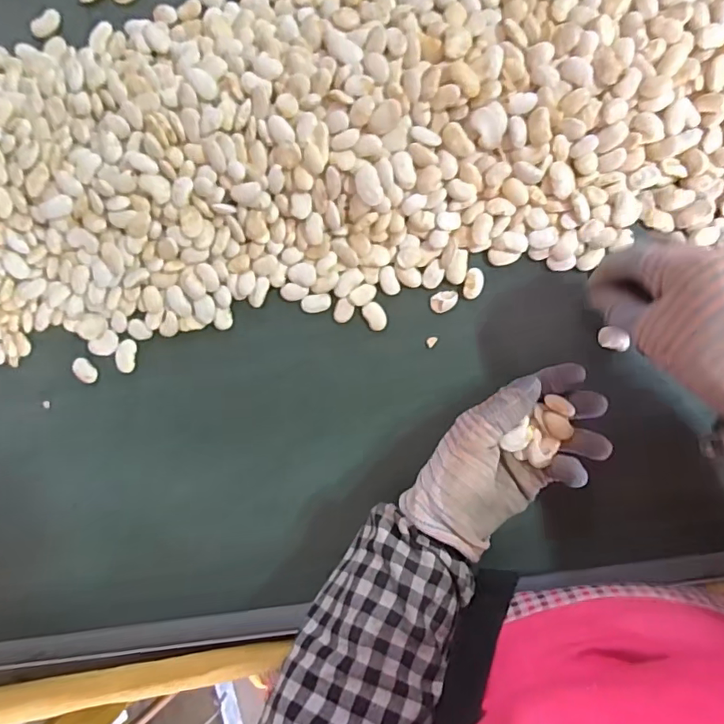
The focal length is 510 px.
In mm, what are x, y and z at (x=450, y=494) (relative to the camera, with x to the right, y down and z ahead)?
(63, 92, 346)

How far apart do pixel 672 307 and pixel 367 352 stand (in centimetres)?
23.1

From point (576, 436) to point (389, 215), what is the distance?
0.22m

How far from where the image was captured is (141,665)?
0.46 m

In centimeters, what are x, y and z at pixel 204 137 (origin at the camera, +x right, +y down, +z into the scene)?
(-11.8, -17.1, 40.3)

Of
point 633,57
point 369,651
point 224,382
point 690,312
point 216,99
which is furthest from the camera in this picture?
point 224,382

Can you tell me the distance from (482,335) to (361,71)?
217 mm

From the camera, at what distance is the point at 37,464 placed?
500 millimetres

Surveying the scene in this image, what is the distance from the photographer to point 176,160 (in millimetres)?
413

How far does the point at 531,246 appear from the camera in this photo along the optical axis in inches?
15.38

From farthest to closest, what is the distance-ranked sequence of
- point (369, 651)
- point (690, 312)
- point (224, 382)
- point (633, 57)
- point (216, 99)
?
point (224, 382), point (216, 99), point (633, 57), point (369, 651), point (690, 312)

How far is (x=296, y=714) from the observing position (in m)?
0.31

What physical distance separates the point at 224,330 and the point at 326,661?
0.27 meters

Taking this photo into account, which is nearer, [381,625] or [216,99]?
[381,625]

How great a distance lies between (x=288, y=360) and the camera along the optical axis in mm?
447

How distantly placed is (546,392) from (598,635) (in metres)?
0.16

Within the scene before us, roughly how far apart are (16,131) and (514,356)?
0.44m

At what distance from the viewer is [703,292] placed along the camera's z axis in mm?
264

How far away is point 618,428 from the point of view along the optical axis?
400mm

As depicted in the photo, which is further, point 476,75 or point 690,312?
point 476,75

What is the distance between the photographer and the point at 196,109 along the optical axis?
40.6 cm

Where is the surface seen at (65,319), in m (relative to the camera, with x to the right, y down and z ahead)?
(-0.251, -0.036, 0.464)
